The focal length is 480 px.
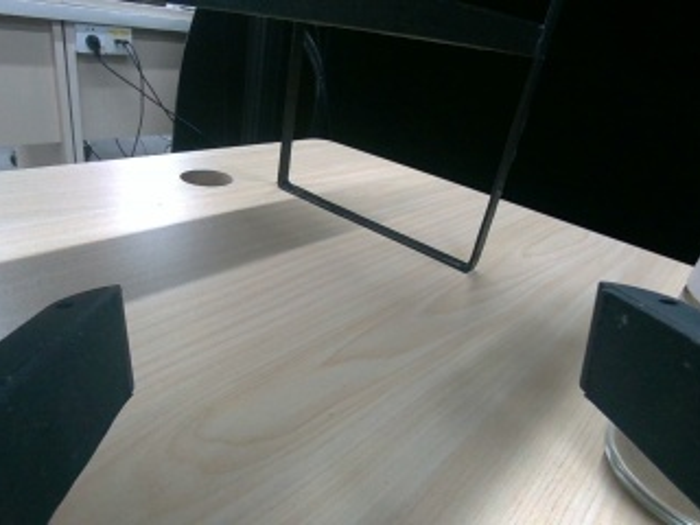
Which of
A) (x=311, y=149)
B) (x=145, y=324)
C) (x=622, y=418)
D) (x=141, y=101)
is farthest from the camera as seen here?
(x=141, y=101)

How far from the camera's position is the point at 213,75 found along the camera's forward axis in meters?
1.439

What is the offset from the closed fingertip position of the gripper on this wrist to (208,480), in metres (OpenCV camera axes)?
(-0.054, 0.073, 0.056)

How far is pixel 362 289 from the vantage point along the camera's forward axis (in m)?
0.320

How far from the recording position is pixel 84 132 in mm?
1450

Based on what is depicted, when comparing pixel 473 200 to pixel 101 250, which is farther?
pixel 473 200

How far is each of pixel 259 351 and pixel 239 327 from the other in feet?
0.076

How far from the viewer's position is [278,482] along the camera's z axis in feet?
0.572

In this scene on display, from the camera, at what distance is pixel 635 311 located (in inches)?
3.23

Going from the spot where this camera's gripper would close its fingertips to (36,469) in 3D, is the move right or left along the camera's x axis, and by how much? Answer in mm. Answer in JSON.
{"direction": "left", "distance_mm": 44}

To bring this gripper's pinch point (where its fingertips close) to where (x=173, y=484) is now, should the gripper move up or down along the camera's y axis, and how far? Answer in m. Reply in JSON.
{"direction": "down", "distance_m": 0.073}

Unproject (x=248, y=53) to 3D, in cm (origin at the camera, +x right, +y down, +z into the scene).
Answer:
(-30.1, -61.7, 137.5)

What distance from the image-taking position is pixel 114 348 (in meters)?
0.083

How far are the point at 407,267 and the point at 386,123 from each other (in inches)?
37.67

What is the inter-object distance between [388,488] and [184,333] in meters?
0.129

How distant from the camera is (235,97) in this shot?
1.446 m

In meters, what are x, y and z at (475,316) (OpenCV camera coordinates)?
(0.080, 0.035, 0.311)

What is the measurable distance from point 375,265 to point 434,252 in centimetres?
5.8

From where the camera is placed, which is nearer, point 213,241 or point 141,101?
point 213,241

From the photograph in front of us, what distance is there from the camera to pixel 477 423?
22.1cm

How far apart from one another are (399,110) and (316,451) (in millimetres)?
1129

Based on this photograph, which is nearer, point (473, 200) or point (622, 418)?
point (622, 418)

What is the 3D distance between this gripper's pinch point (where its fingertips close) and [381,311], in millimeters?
186

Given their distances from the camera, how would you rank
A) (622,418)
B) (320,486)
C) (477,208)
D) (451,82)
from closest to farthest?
(622,418) < (320,486) < (477,208) < (451,82)

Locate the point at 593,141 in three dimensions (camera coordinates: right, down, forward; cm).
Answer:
(47.6, -23.8, 96.1)

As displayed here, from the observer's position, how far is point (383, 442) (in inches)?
7.91
